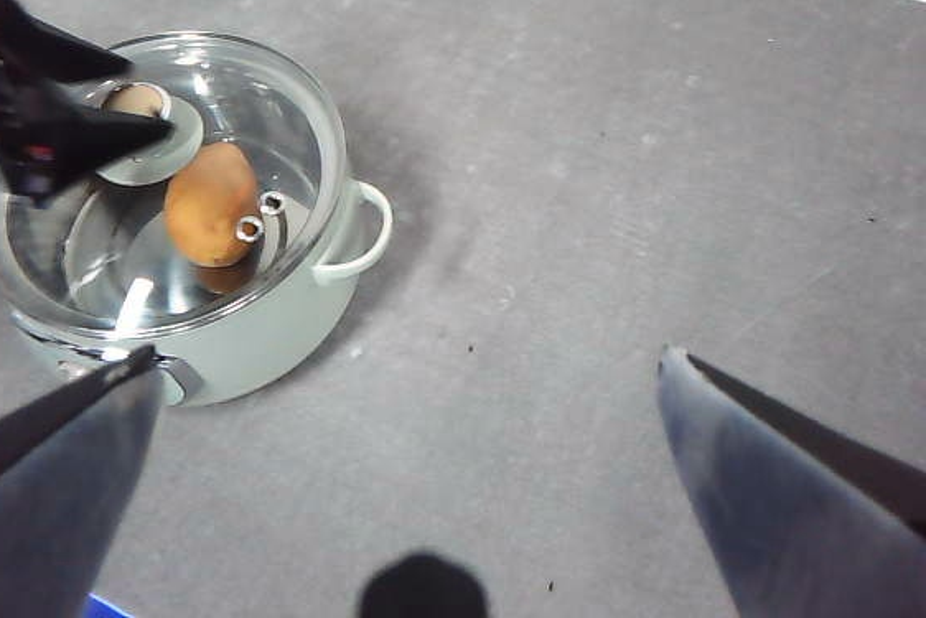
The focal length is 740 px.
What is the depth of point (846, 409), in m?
0.520
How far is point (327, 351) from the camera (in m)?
0.557
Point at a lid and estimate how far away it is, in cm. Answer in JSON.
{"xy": [93, 264], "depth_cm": 55.4}
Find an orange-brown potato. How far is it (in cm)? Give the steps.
Pixel: (210, 196)
Opposite edges: (207, 145), (214, 266)
Size in pixels = sqrt((214 - 207)^2 + (266 - 145)^2) = 121 px
Real size: about 8.7 cm
Distance from the camera = focal length * real size / size in pixels = 740 * 8.7 / 121 = 53.2 cm
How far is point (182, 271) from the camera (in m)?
0.555
